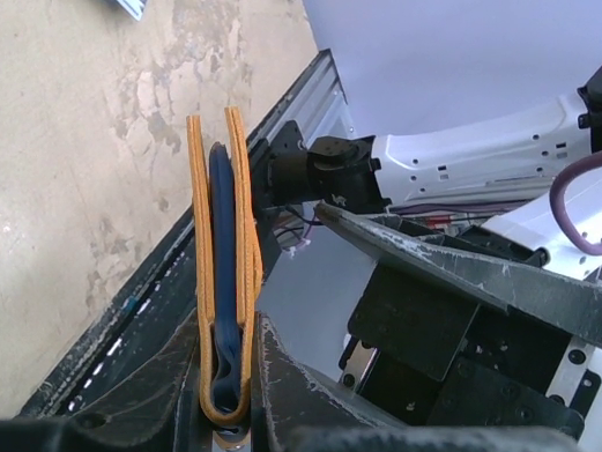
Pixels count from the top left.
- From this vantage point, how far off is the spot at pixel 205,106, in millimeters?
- The depth is 532 millimeters.
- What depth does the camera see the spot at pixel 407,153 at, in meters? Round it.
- 0.51 meters, roughly.
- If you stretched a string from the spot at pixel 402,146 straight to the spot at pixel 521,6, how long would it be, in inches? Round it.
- approx 13 inches
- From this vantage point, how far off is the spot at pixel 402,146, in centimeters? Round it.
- Looks like 52 centimeters.
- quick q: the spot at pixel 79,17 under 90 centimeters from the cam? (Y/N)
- Y
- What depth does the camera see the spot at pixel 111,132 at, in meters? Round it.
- 0.42 meters.
